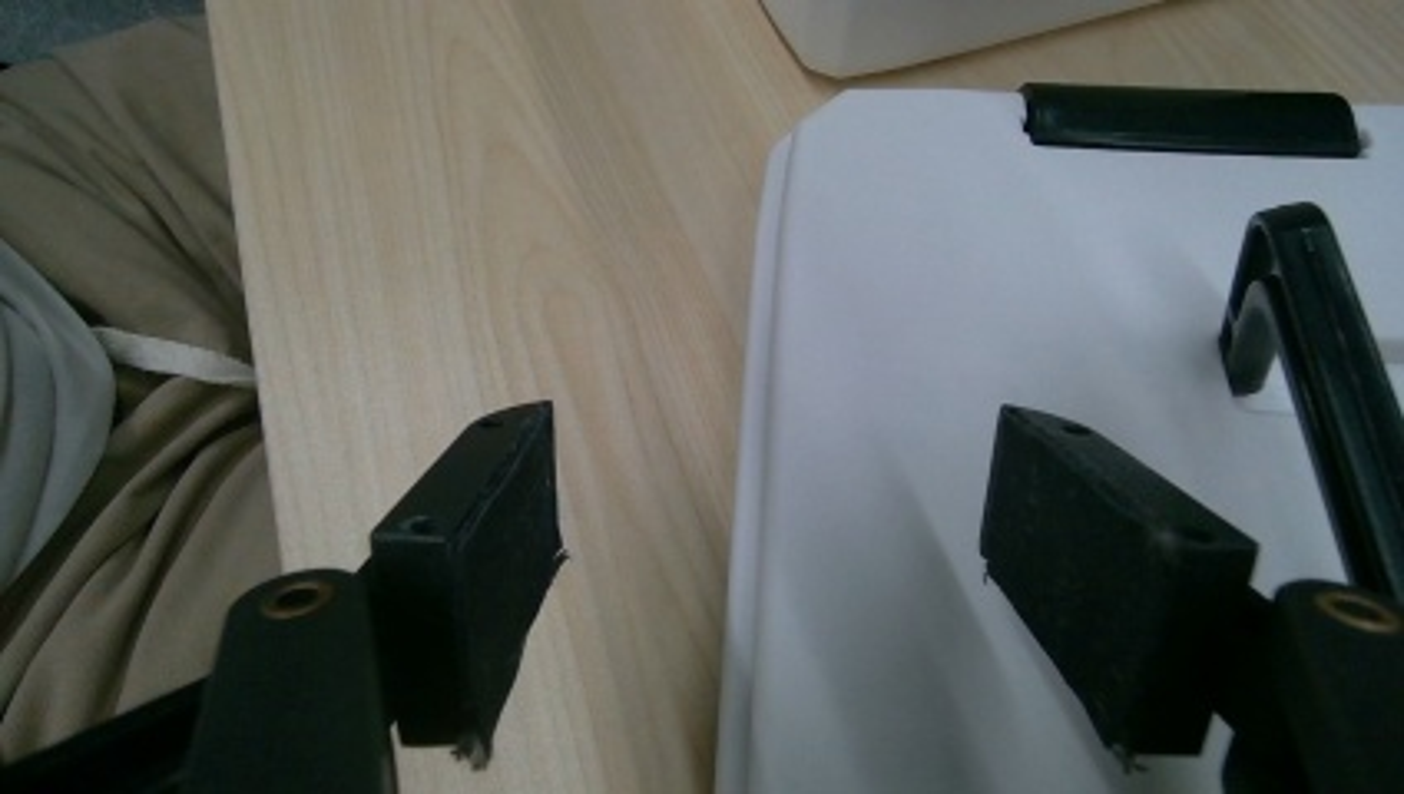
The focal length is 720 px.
Question: Q: distance between the lid seen at column 995, row 332 and the bare table seen at column 498, row 249? Use inches. A rough figure will do. Just the number.
Answer: 5

